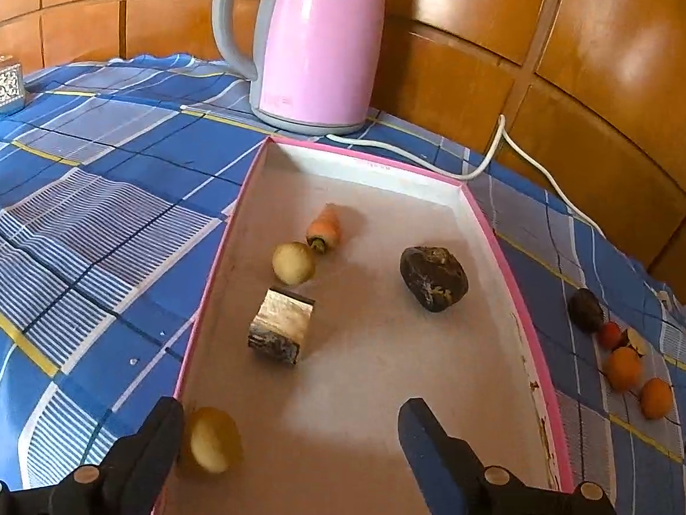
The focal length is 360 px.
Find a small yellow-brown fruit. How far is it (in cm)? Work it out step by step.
Pixel: (294, 260)
Edges: (272, 263), (314, 263)
Apparent size = 314 - 272 = 42 px
Real size ≈ 2.3 cm
Depth = focal length * real size / apparent size = 360 * 2.3 / 42 = 19.7 cm
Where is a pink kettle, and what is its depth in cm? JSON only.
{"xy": [310, 71], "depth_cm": 30.6}
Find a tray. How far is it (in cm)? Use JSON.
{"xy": [323, 494], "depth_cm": 13.5}
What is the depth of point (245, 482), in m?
0.134
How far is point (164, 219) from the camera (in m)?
0.236
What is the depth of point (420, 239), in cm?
25.9
